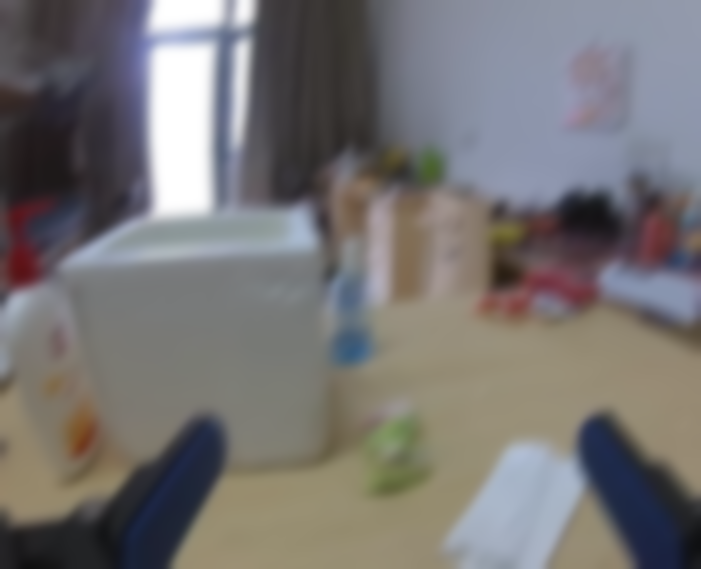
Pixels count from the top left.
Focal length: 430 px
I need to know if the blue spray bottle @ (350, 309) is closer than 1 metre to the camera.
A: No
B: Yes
B
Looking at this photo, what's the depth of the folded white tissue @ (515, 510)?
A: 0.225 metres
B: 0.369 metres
A
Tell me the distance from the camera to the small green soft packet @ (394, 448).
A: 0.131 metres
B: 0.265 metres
B
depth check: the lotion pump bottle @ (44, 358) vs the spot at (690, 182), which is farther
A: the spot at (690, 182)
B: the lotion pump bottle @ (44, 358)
A
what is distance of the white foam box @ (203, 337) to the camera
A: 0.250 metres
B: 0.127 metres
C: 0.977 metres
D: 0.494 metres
A
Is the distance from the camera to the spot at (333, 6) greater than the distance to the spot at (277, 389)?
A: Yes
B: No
A
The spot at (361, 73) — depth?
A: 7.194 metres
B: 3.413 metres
B
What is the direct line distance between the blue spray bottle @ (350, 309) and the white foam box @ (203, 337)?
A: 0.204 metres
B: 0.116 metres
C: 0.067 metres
A
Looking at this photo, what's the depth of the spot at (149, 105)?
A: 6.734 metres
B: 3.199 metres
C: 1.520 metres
B
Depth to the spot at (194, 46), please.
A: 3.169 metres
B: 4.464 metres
A
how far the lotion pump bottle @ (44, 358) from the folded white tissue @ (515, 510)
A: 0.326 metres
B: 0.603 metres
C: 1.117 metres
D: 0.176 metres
A
